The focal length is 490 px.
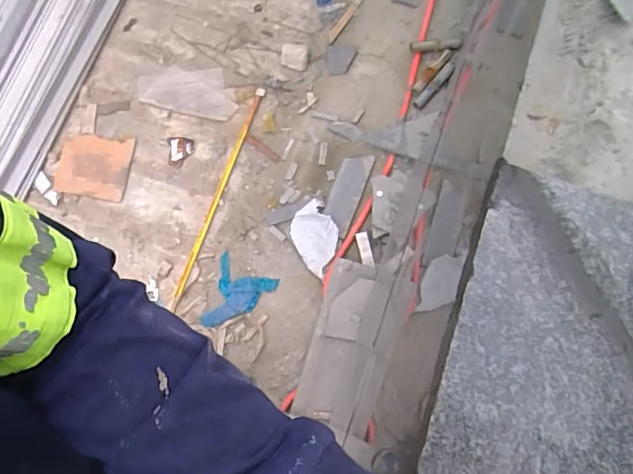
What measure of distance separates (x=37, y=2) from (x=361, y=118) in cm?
124.6

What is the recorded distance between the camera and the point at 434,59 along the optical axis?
5.030 ft

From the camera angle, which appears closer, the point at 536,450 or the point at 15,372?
the point at 15,372

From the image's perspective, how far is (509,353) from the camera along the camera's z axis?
1.065 feet

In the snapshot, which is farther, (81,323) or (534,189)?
(534,189)

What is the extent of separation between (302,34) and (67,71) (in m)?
0.829

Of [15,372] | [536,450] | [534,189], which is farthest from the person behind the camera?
[534,189]

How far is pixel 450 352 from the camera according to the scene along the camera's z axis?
326 mm

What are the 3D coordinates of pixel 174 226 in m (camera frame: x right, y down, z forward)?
(-0.463, -0.035, 1.591)

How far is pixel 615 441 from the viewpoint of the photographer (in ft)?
1.023

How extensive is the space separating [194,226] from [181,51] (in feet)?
2.007

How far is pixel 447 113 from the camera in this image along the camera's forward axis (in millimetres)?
1494

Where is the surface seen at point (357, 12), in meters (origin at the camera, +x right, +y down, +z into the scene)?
(0.133, -0.730, 1.592)

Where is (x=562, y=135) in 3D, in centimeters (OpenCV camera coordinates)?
(19.8, -8.1, 39.3)

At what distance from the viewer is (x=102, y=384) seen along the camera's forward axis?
0.263 meters

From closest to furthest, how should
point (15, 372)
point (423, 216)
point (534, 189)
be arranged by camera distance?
point (15, 372) → point (534, 189) → point (423, 216)

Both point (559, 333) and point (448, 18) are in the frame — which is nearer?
point (559, 333)

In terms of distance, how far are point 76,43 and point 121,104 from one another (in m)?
0.310

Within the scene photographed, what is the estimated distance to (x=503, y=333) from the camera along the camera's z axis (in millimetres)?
327

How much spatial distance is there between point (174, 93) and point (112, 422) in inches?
60.35

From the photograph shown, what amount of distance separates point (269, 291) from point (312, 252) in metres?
0.177

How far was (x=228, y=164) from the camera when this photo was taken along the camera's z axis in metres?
1.578

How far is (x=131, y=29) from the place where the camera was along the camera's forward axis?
169.0 cm
